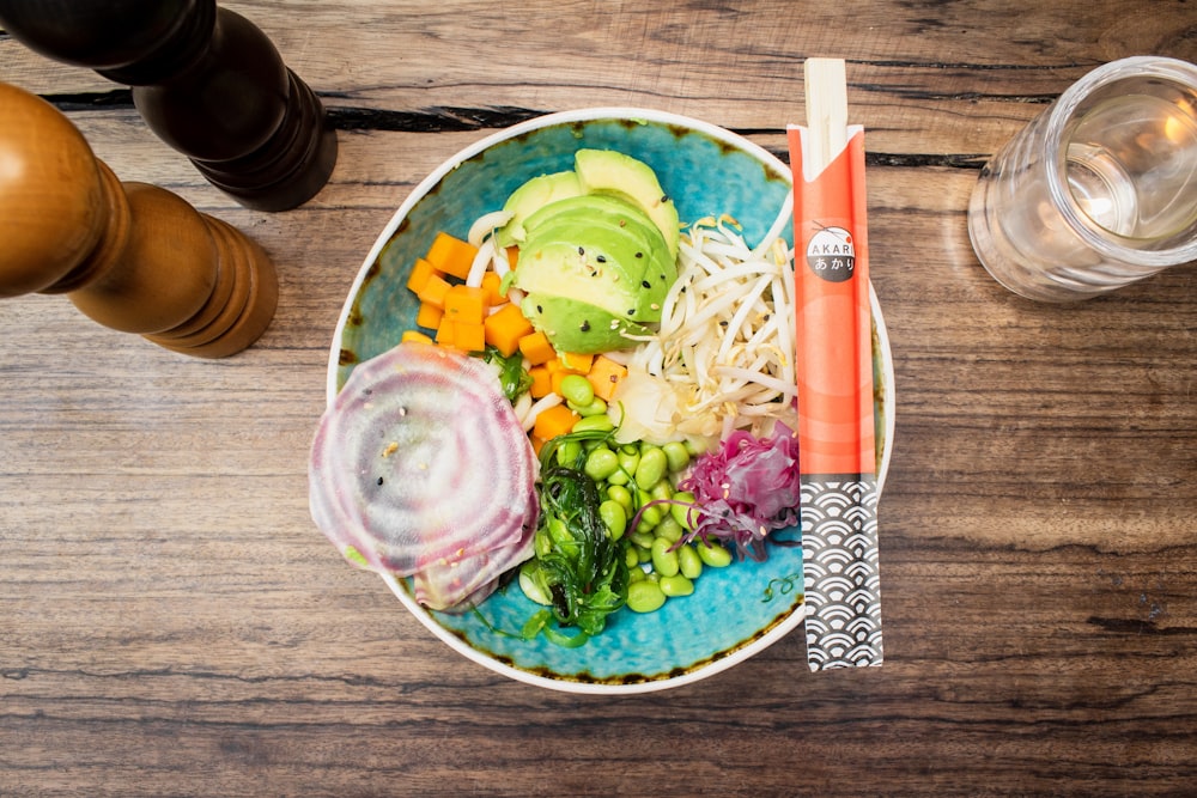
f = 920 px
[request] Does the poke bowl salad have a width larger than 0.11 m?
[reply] Yes
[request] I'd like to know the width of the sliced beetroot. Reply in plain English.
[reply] Just about 0.090 m.
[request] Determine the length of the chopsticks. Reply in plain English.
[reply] That's around 0.212 m.
